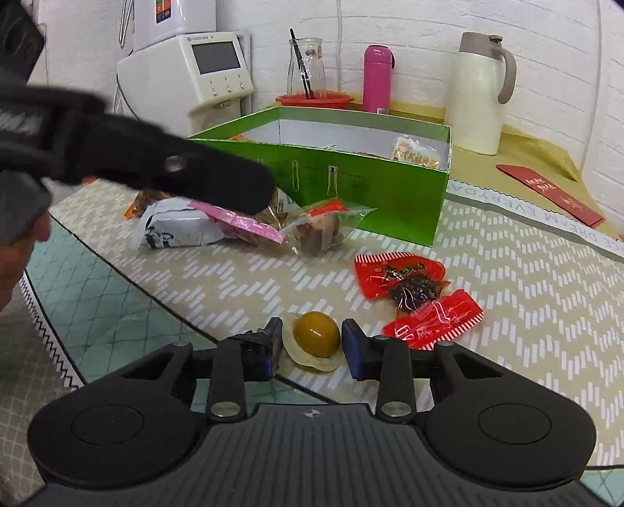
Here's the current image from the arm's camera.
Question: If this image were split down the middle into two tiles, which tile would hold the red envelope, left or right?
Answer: right

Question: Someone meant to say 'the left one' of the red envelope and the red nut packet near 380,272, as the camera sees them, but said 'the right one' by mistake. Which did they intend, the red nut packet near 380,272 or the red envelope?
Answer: the red nut packet

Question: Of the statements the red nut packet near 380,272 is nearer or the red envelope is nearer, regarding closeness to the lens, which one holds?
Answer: the red nut packet is nearer

